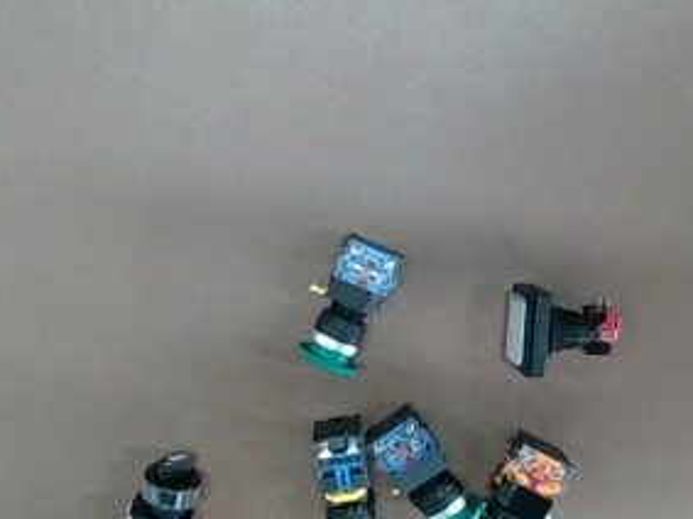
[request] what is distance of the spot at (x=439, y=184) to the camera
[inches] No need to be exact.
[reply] ~22 in
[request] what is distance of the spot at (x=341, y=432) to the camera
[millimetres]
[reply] ~567 mm
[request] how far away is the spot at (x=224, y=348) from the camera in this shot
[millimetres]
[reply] ~581 mm
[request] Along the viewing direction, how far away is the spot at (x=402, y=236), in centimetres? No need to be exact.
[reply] ~57 cm
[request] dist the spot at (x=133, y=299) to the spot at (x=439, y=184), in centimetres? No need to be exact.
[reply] ~20 cm
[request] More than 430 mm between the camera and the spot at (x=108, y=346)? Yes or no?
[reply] yes
